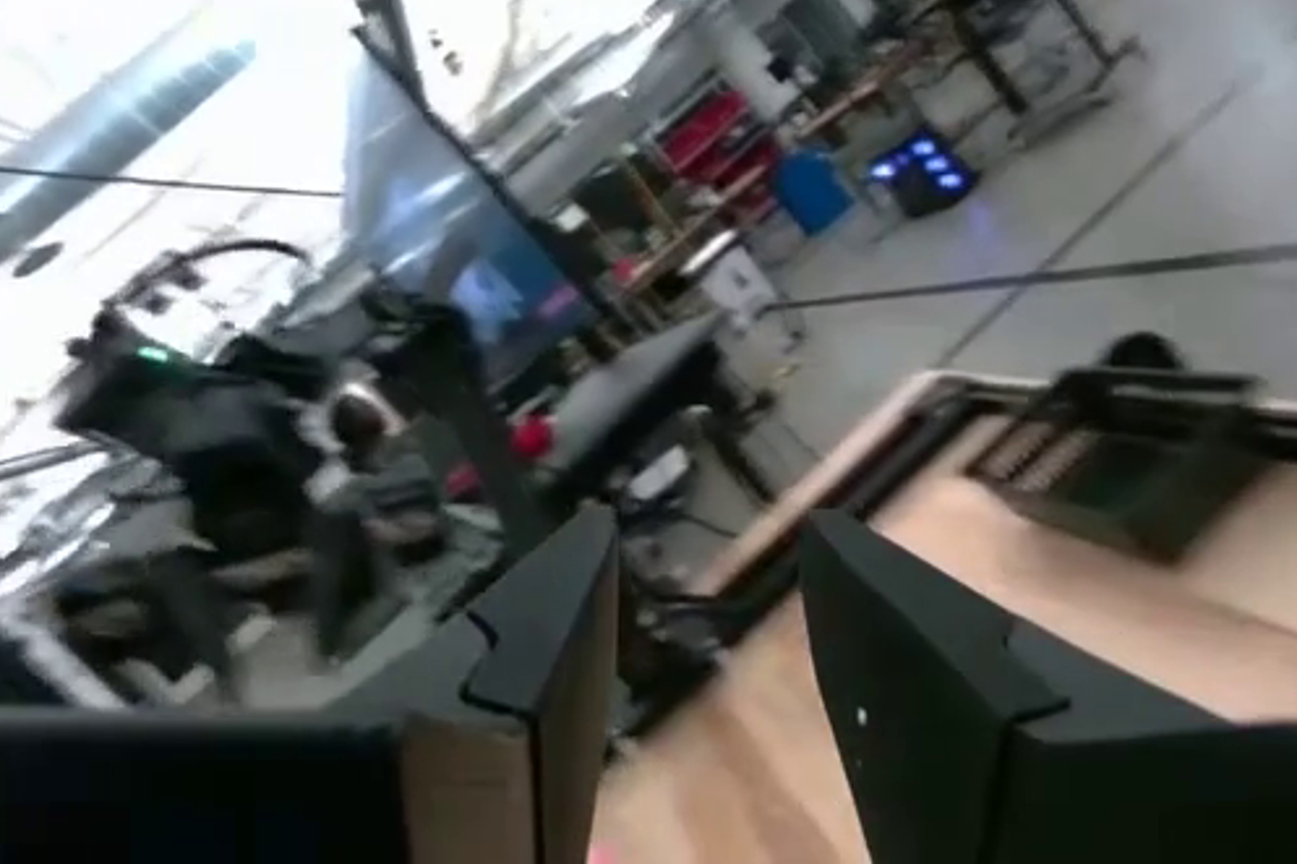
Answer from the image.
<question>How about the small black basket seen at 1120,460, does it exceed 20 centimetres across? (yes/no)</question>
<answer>No.</answer>
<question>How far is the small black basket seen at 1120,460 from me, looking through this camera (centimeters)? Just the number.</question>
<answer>55.4</answer>
